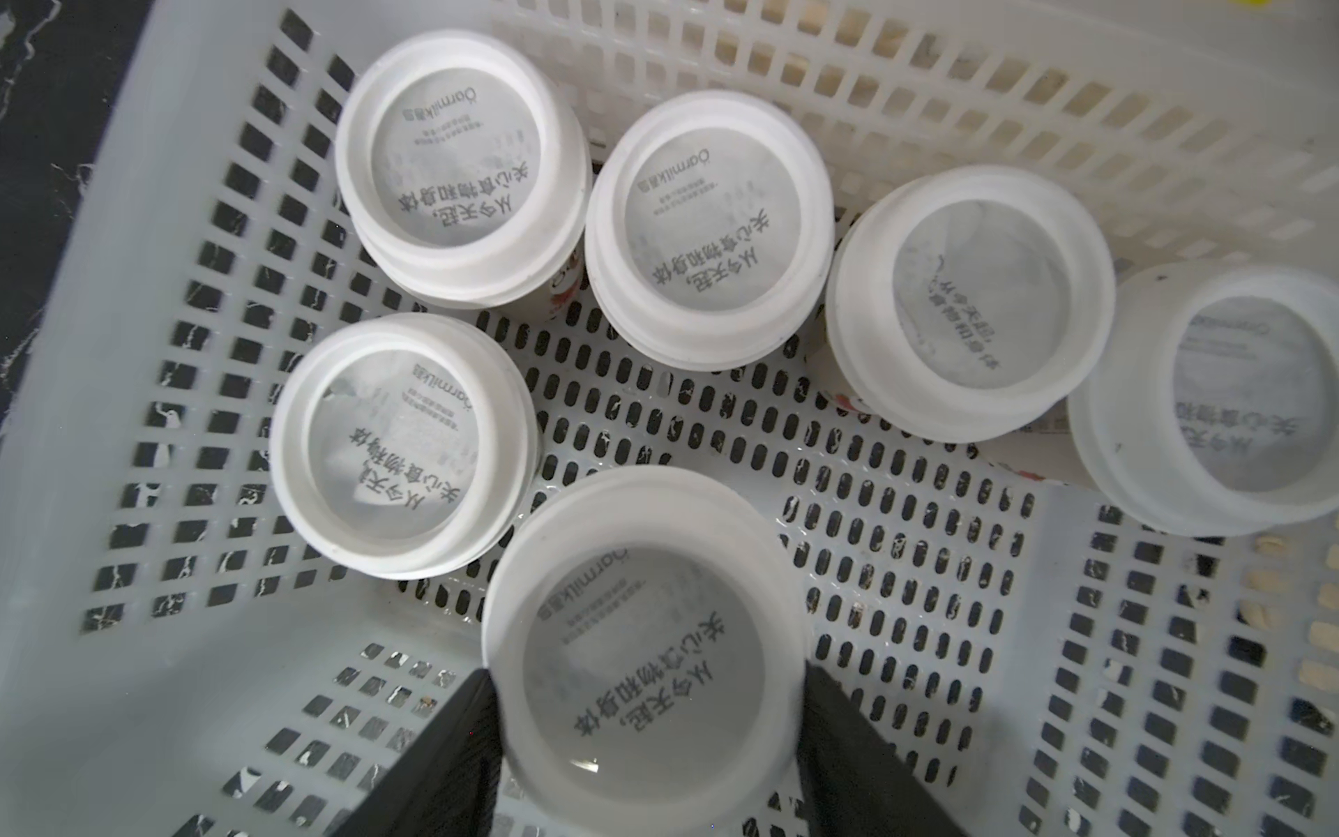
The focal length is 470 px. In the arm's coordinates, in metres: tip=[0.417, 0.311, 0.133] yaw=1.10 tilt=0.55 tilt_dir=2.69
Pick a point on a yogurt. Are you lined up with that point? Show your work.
Yogurt: pixel (644, 637)
Spot straight below the gripper: (651, 691)
Gap right in the image ≈ -0.001 m
Gap up in the image ≈ 0.014 m
Image right, in the arm's axes = (cos(yaw), sin(yaw)) = (cos(1.10), sin(1.10)) = (0.454, 0.891)
Image up, in the arm's axes = (-sin(yaw), cos(yaw)) = (-0.891, 0.454)
Move = gap right × image right + gap up × image up = -0.001 × (0.454, 0.891) + 0.014 × (-0.891, 0.454) = (-0.013, 0.005) m
Goal = tip + move = (0.417, 0.311) + (-0.013, 0.005) = (0.404, 0.316) m
Distance to move = √((-0.013)² + 0.005²) = 0.014 m
Lined up (within 0.02 m)? 0.014 < 0.02, so yes
